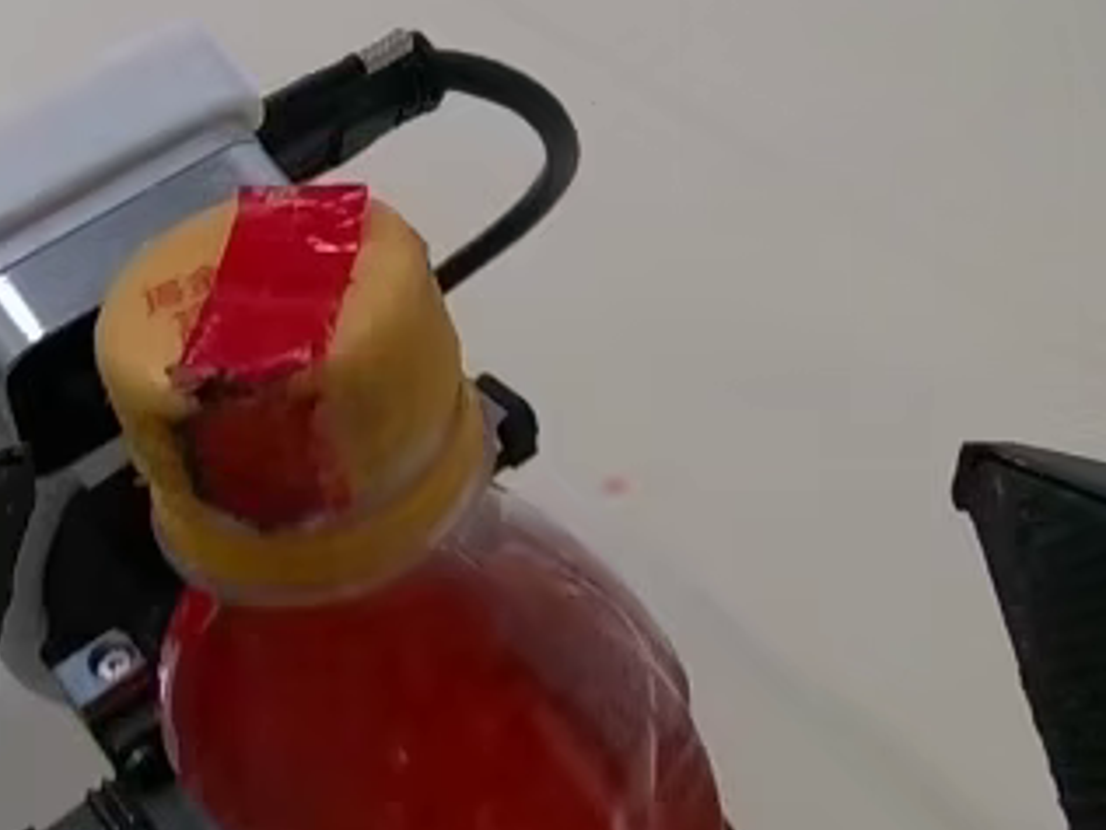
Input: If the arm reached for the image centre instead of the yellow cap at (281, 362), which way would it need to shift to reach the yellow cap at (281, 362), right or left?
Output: left
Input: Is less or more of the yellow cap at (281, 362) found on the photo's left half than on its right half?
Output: more
